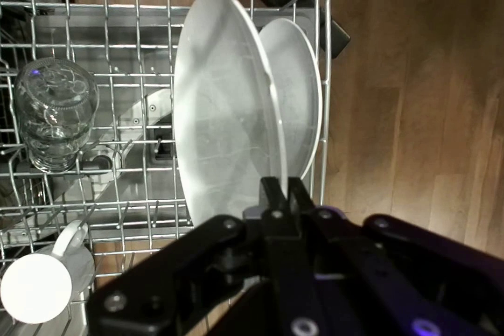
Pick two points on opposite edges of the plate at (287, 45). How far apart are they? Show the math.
Physical size ≈ 15.6 cm
Edge pixels: (281, 19), (312, 162)
Apparent size = sqrt((312 - 281)^2 + (162 - 19)^2) = 146 px
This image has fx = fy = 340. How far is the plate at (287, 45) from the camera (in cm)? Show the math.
Depth = focal length * physical size / apparent size = 340 * 15.6 / 146 = 36.3 cm
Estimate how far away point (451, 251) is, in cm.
10.5
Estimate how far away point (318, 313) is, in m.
0.072
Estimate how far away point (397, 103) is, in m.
1.103
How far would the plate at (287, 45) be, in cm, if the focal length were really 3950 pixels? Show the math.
Depth = focal length * physical size / apparent size = 3950 * 15.6 / 146 = 422.1 cm
